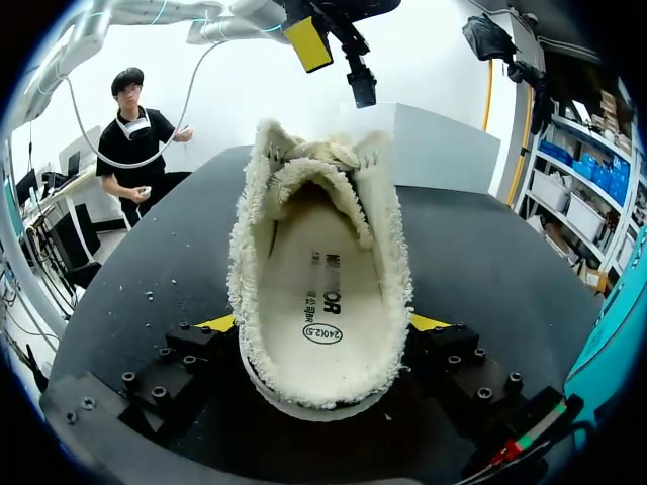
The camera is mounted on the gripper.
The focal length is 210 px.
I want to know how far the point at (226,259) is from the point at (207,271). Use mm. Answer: around 20 millimeters
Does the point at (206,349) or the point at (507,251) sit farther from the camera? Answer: the point at (507,251)
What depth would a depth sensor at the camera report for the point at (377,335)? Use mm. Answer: around 83 millimeters
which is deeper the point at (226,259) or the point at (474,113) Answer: the point at (474,113)
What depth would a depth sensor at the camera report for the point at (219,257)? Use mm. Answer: around 165 millimeters
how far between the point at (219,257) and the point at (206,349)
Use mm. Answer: around 114 millimeters
